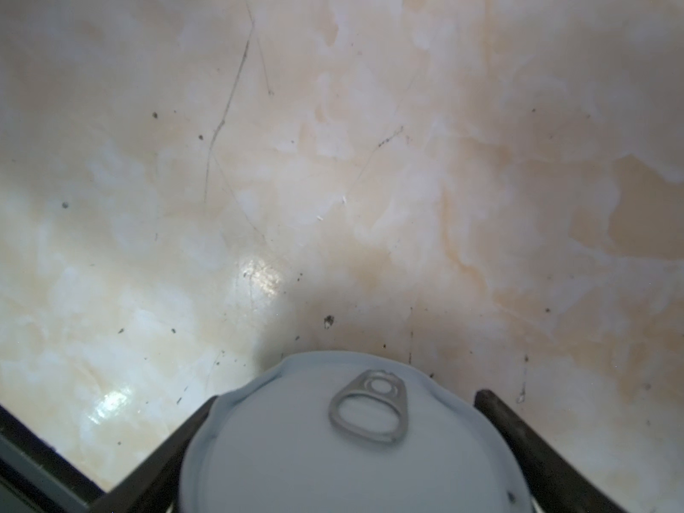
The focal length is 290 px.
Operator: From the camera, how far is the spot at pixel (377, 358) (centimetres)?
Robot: Around 10.9 centimetres.
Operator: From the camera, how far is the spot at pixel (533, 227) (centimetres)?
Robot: Around 9.6 centimetres.
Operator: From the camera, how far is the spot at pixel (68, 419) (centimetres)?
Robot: Around 12.6 centimetres.
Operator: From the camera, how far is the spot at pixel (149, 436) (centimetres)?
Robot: Around 12.4 centimetres.
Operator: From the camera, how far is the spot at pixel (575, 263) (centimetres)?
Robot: Around 9.7 centimetres.
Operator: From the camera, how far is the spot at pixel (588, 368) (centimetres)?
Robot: Around 10.2 centimetres.
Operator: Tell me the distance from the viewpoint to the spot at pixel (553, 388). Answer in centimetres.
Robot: Around 10.5 centimetres.
